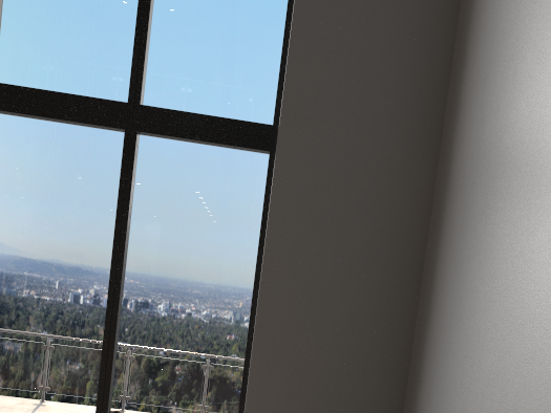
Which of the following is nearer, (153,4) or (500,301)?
(500,301)

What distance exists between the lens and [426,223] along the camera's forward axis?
18.2 ft

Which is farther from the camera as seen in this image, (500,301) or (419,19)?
(419,19)

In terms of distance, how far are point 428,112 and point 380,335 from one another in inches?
52.9

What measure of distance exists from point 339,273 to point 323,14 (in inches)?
58.3

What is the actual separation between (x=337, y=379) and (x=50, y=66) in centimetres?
251

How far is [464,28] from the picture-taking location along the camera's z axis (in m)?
5.40

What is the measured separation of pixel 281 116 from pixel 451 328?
176 cm

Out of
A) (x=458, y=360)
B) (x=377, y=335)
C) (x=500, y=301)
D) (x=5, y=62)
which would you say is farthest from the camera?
(x=5, y=62)

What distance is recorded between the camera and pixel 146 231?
5761 millimetres

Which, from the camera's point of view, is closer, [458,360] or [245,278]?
[458,360]

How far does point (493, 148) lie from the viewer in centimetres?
422

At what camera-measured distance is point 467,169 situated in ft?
15.5

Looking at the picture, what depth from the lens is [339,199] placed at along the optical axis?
554 cm

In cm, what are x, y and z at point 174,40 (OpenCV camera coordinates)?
(-59, -96, 587)

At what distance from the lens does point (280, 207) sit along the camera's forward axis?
5.52m

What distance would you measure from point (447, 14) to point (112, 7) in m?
1.97

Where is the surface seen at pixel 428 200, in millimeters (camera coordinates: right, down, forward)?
(913, -36, 5550)

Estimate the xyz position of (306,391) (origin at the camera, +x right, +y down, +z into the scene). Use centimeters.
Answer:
(18, 110, 543)

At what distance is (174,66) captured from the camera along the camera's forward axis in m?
5.85

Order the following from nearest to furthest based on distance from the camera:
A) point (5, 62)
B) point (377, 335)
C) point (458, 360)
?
1. point (458, 360)
2. point (377, 335)
3. point (5, 62)

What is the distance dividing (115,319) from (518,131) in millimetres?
2821

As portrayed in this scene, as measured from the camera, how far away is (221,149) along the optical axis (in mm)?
5818
